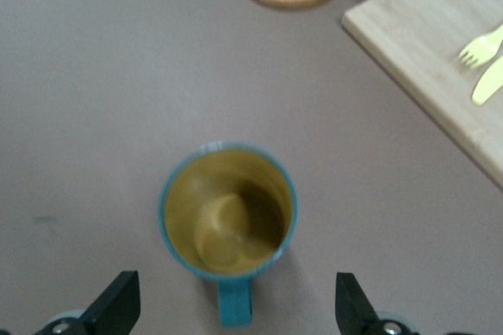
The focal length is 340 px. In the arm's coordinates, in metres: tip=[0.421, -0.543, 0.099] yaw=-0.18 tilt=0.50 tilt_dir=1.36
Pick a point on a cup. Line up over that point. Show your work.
Cup: at (229, 222)
Going straight down, the gripper lands at: (240, 294)
Gap right in the picture ≈ -0.013 m
Gap up in the picture ≈ 0.062 m
Picture right, in the arm's axes = (cos(yaw), sin(yaw)) = (cos(-0.18), sin(-0.18)) = (0.984, -0.179)
Picture up, in the arm's axes = (-sin(yaw), cos(yaw)) = (0.179, 0.984)
Move = gap right × picture right + gap up × picture up = -0.013 × (0.984, -0.179) + 0.062 × (0.179, 0.984) = (-0.002, 0.063) m
Target = tip + move = (0.421, -0.543) + (-0.002, 0.063) = (0.419, -0.480) m
Length of the move = √((-0.002)² + 0.063²) = 0.063 m
Lined up to begin with (within 0.02 m)? 0.063 ≥ 0.02, so no
